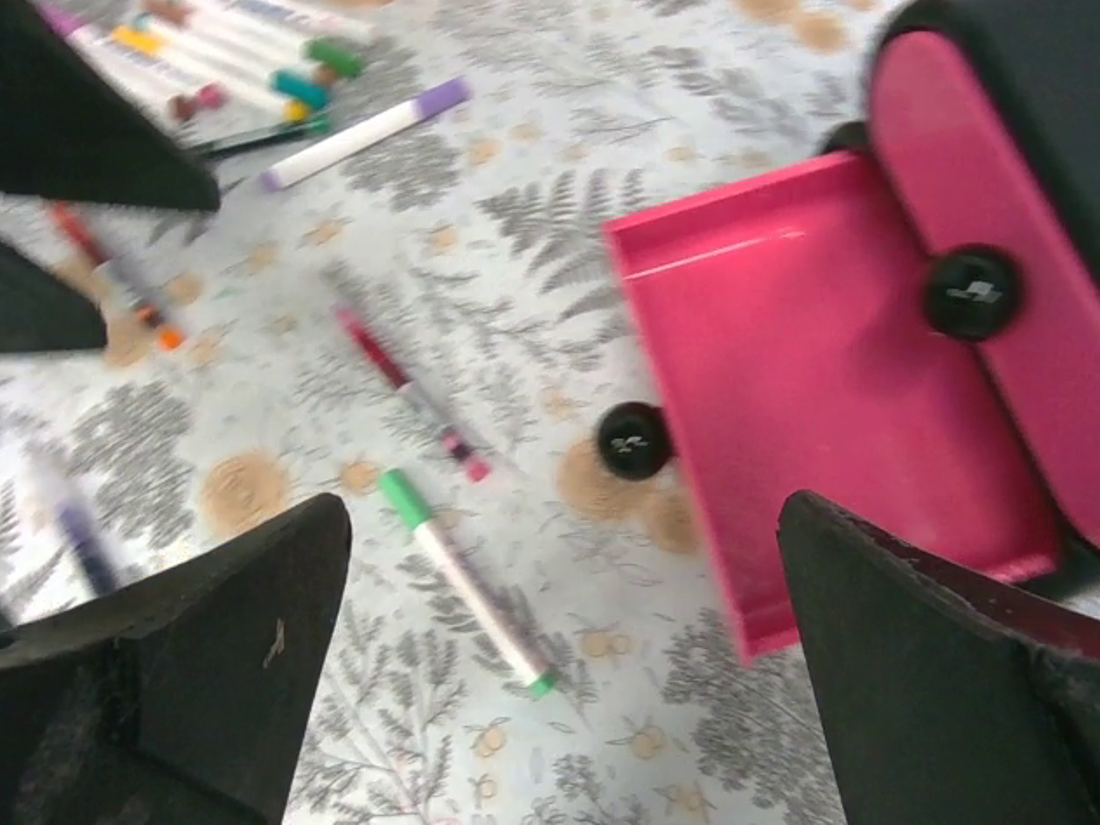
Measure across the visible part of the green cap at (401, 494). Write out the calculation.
True span ~ 2.9 cm
Edges: (386, 472), (421, 522)
Apparent span = sqrt((421 - 386)**2 + (522 - 472)**2) = 61 px
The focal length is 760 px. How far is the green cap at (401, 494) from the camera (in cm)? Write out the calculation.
Depth = focal length * true span / apparent span = 760 * 2.9 / 61 = 36.1 cm
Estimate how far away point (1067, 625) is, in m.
0.08
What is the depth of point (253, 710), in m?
0.10
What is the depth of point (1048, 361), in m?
0.22
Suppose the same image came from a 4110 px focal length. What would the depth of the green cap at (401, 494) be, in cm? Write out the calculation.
Depth = focal length * true span / apparent span = 4110 * 2.9 / 61 = 195.4 cm
